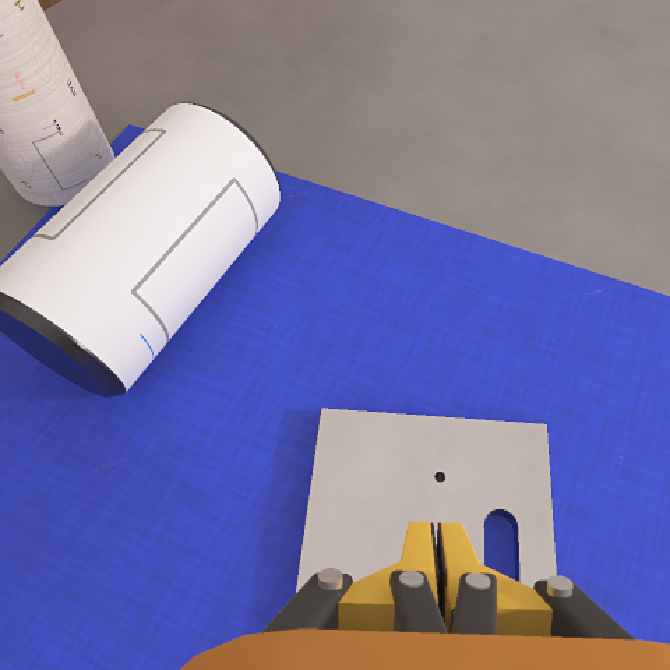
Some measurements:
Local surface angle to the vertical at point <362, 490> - 90°
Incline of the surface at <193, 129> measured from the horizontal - 7°
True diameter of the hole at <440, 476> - 0.4 centimetres
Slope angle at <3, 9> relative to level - 90°
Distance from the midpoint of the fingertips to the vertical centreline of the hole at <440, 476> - 4.7 centimetres
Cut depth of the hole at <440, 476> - 0.8 centimetres
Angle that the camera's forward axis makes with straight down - 31°
